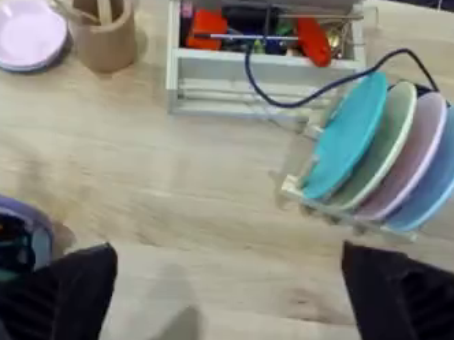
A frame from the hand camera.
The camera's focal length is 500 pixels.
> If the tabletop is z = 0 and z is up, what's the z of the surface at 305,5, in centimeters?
4 cm
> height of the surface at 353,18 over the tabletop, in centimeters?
4 cm
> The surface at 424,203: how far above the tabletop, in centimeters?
9 cm
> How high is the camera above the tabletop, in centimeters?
42 cm
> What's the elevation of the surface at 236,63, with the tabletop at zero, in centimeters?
4 cm
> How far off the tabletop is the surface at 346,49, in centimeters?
3 cm
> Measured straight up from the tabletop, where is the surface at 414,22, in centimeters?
0 cm
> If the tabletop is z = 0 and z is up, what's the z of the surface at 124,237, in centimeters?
0 cm
